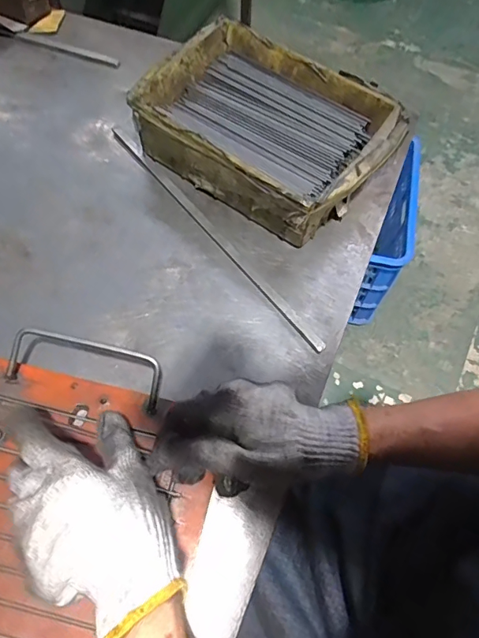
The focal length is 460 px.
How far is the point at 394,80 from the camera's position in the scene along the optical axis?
5.635 feet

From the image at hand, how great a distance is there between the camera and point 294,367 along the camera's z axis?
43.5 cm

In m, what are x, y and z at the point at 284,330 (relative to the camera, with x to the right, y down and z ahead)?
(0.044, 0.012, 0.448)

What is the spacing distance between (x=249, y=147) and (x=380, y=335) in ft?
2.775

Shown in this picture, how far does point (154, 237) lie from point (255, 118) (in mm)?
173

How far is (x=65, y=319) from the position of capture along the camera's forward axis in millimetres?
445

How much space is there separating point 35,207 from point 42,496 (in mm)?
335

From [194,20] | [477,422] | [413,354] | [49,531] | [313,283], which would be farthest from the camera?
[194,20]

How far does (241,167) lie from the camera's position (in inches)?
17.36

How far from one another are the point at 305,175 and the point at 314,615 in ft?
1.464

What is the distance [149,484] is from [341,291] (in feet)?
0.895

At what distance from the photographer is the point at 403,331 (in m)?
1.232

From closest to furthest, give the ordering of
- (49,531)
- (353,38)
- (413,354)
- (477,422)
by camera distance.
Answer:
1. (49,531)
2. (477,422)
3. (413,354)
4. (353,38)

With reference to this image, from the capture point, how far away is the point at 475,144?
5.028ft

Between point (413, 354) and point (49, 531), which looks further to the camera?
point (413, 354)

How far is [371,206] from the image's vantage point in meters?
0.519

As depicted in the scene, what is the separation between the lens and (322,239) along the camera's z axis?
49.9cm

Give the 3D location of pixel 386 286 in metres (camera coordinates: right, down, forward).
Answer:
(0.336, -0.074, 1.059)

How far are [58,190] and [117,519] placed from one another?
38.0cm

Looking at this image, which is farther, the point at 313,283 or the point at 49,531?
the point at 313,283

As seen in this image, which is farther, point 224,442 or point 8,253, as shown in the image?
point 8,253

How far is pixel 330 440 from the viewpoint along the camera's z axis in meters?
0.309

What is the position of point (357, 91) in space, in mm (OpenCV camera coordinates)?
(125, -241, 494)
